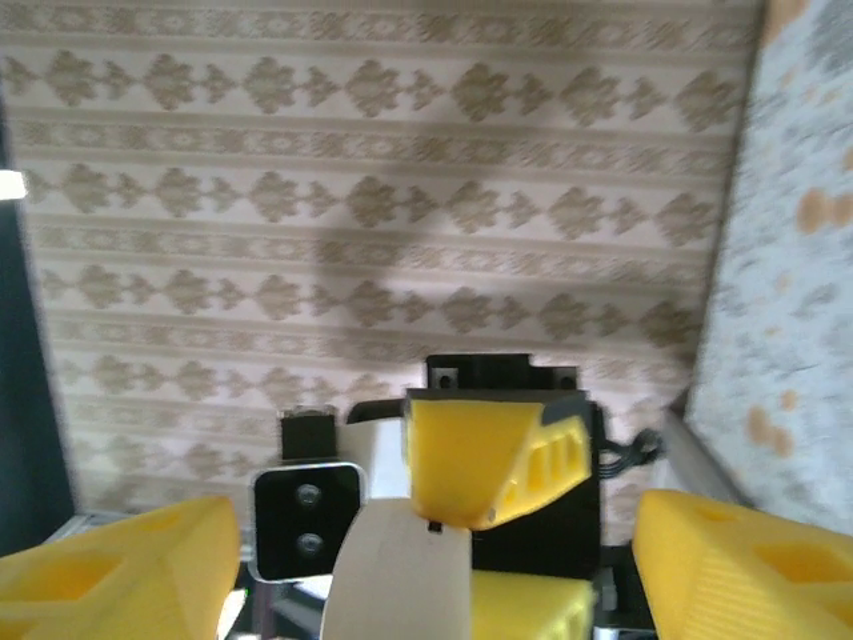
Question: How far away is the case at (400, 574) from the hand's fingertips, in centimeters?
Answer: Estimated at 1.3cm.

